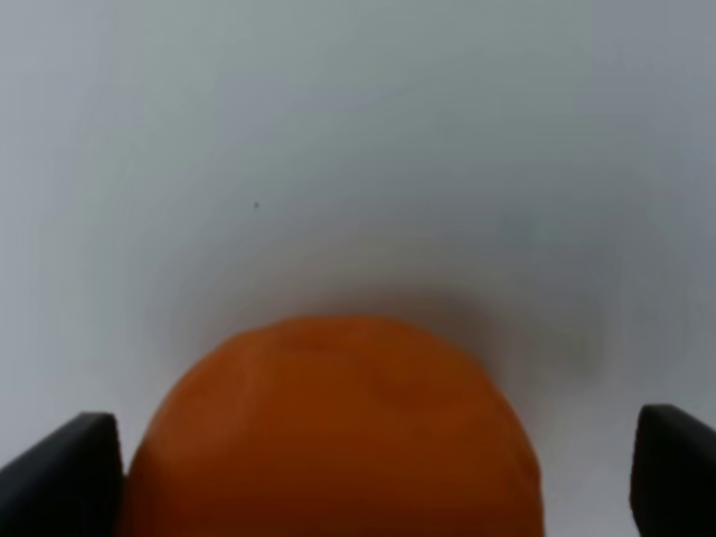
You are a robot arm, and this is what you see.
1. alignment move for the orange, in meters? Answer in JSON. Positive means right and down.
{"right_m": -0.004, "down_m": -0.013}
